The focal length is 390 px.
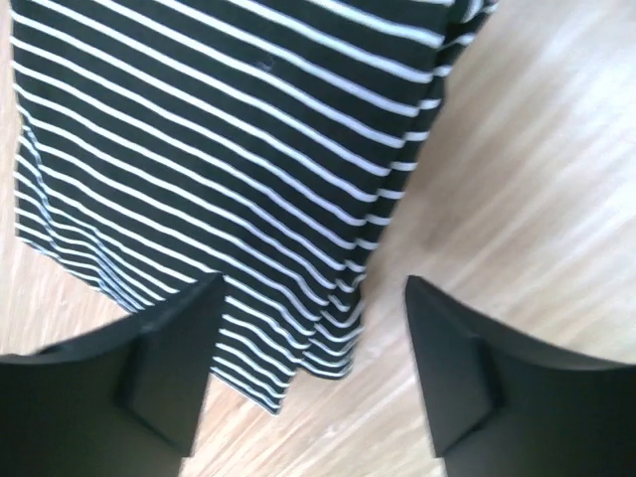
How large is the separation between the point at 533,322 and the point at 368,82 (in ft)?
0.376

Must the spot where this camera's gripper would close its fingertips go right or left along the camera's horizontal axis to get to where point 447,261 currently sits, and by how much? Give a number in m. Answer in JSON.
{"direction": "right", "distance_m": 0.056}

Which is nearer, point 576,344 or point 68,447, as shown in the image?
point 68,447

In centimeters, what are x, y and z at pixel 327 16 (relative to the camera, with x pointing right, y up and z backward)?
(0.2, 6.8, -11.9)

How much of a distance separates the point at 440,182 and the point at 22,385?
5.43 inches

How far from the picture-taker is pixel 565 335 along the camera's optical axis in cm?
15.2

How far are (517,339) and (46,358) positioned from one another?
0.303ft

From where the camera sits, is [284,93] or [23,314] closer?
[284,93]

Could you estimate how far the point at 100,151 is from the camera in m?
0.163

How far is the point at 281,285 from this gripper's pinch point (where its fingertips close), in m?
0.017

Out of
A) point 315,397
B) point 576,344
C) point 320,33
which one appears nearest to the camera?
point 320,33

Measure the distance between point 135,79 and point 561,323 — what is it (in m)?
0.192

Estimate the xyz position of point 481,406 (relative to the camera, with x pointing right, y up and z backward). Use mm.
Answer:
(34, -35, -81)

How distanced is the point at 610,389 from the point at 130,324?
93mm

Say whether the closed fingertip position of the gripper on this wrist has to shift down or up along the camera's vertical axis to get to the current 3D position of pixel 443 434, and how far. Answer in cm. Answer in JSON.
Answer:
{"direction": "down", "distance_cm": 3.6}

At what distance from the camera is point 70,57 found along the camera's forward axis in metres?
0.155

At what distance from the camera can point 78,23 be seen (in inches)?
5.85

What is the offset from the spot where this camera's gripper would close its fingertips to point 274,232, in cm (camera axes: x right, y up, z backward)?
(-1.4, 2.0, -0.1)

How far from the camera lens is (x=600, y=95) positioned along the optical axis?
0.122m

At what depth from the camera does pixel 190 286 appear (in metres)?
0.127

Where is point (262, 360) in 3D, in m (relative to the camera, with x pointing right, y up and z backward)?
(-0.026, -0.057, -0.180)

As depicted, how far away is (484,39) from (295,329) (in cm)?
12.8

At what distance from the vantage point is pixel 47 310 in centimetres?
29.7

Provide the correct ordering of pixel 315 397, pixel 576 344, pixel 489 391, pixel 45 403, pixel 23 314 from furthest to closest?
1. pixel 23 314
2. pixel 315 397
3. pixel 576 344
4. pixel 489 391
5. pixel 45 403

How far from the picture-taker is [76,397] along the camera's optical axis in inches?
2.39

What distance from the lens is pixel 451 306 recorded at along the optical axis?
10.9 cm

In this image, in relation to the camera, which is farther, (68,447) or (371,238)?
(371,238)
